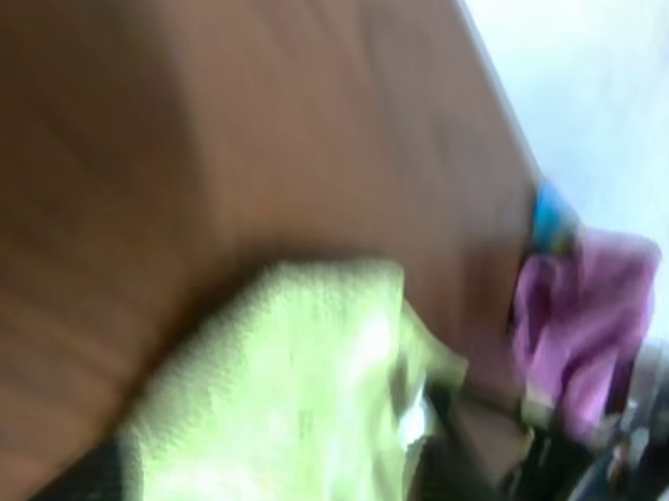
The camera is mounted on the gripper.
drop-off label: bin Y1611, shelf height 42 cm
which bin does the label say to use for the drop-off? bin Y1611
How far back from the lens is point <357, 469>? Roughly 0.268 meters from the viewpoint.
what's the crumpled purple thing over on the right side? looks like a purple cloth
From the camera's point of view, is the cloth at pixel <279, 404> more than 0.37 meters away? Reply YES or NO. NO
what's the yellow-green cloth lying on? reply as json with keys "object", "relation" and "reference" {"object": "yellow-green cloth", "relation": "on", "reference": "brown wooden surface"}
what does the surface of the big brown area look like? it's brown with blurry, darker streaks like wood grain.
